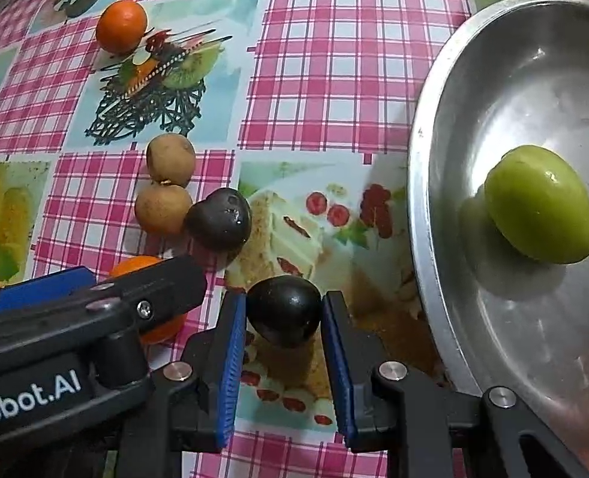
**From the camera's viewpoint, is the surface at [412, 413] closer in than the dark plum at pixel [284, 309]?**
Yes

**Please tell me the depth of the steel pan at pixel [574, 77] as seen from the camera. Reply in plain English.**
Approximately 5.6 inches.

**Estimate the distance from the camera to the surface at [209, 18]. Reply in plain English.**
It's 7.7 inches away.

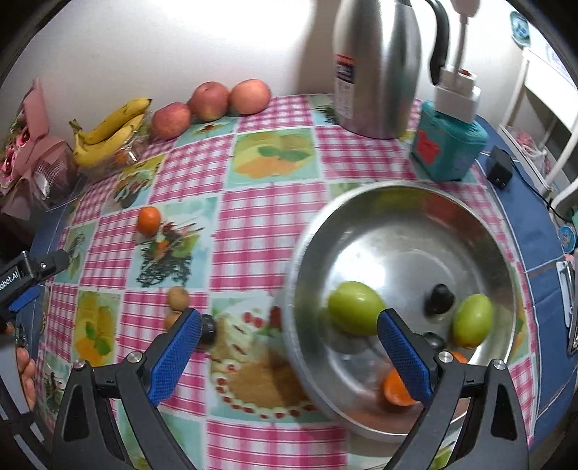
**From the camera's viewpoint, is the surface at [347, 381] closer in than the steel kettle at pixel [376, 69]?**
Yes

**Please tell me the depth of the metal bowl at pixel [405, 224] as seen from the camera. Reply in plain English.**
Approximately 8.3 inches.

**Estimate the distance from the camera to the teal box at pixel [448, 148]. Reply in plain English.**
It's 7.3 inches away.

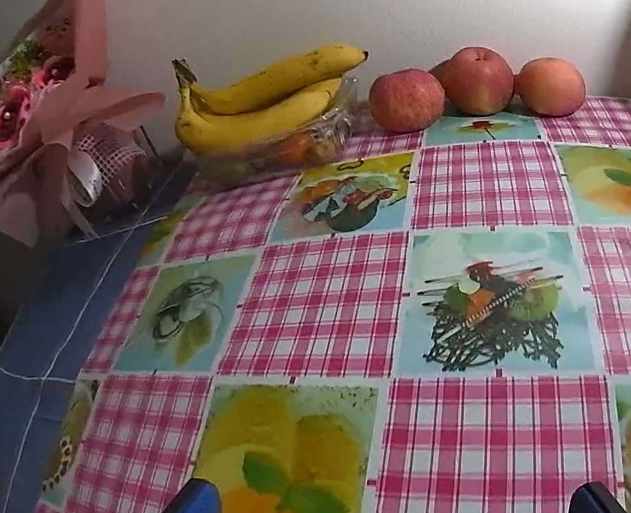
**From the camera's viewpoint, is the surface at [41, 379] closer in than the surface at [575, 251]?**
No

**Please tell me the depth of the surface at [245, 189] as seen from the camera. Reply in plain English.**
Approximately 18.2 inches.

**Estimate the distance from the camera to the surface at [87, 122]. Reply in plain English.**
It's 16.2 inches away.

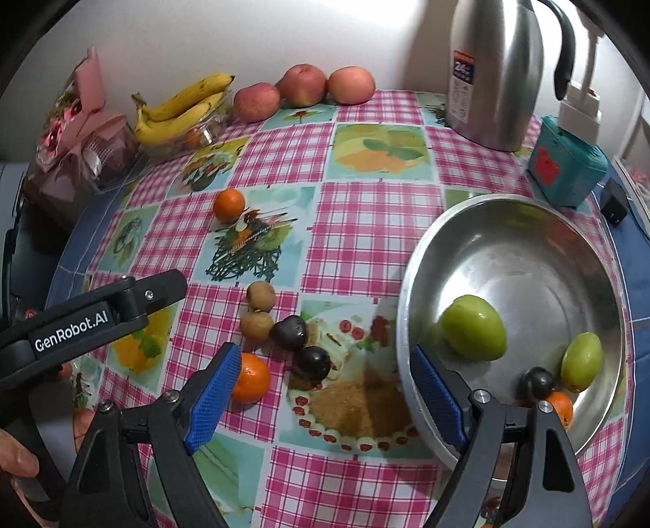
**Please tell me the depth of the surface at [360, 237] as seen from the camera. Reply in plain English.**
Approximately 8.5 inches.

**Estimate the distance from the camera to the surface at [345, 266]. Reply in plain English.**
It's 8.1 inches away.

